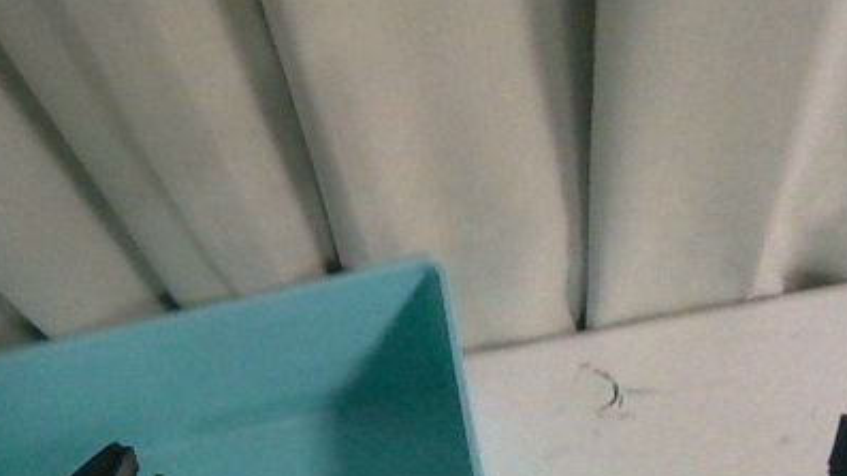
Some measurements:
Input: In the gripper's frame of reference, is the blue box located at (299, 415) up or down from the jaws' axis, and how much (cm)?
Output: down: 24.3 centimetres
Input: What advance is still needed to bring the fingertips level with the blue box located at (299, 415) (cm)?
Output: around 29.2 centimetres
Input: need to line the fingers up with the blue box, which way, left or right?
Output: left
